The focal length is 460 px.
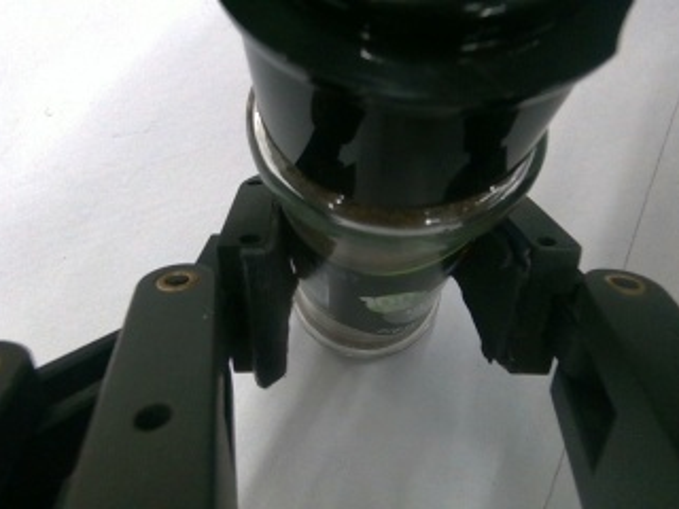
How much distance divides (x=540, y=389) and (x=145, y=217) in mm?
127

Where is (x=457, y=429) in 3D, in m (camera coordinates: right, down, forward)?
(0.031, 0.046, 0.119)

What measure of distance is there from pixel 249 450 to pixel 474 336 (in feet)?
0.222

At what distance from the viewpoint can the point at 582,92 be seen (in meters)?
0.167

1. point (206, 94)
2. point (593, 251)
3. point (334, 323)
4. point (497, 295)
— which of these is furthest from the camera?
point (206, 94)

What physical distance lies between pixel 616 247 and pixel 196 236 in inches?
5.11

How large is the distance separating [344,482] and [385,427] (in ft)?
0.055

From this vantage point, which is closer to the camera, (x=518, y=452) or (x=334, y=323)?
(x=334, y=323)

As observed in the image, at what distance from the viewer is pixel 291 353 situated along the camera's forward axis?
0.418ft

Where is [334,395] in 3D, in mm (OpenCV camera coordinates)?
(-1, 38, 123)

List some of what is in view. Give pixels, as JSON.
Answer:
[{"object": "small dark glass jar", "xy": [395, 181]}]

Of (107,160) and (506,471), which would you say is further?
(107,160)

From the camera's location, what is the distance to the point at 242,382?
0.407 ft

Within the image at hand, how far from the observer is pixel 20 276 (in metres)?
0.137

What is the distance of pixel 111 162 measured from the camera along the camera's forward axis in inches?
6.05

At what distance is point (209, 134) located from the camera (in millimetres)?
159

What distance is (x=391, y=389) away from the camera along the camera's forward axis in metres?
0.123

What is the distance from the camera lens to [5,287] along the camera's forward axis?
13.6cm
